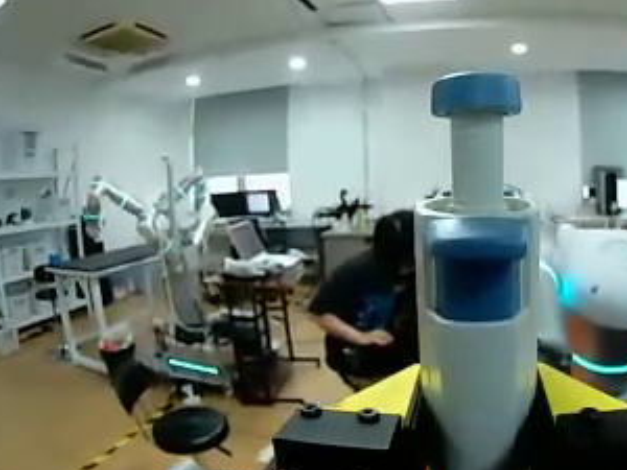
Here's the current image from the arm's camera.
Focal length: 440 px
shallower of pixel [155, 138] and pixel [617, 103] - pixel [617, 103]
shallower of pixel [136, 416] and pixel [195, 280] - pixel [136, 416]
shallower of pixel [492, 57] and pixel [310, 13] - pixel [310, 13]
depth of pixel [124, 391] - 146 cm
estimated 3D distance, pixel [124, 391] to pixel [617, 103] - 561 cm
